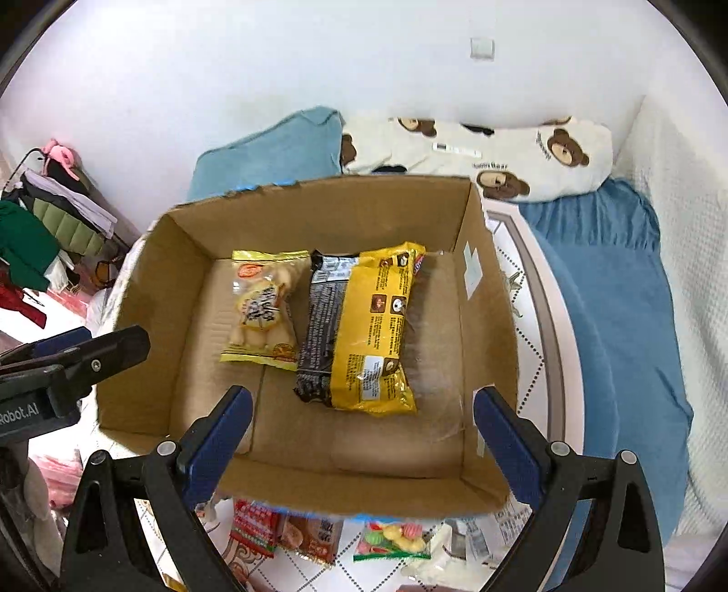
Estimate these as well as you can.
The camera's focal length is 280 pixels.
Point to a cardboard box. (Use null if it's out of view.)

[318, 494]

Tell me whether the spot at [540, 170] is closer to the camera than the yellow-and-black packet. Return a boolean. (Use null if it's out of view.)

false

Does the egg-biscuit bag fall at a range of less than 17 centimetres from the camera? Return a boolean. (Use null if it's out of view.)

false

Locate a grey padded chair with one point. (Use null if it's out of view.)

null

